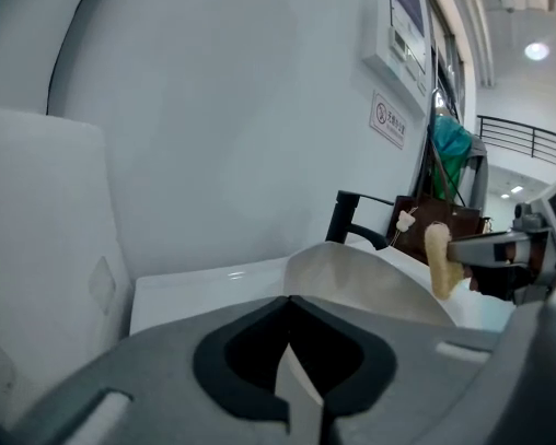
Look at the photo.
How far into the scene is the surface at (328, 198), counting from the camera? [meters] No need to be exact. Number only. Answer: 0.40
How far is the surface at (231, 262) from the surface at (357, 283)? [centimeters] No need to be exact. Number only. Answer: 25
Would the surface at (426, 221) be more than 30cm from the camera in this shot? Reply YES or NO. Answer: YES
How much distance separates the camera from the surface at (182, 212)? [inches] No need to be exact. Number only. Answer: 10
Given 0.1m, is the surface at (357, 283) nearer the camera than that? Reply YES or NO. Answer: NO
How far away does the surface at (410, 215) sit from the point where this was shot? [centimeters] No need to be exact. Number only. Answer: 54
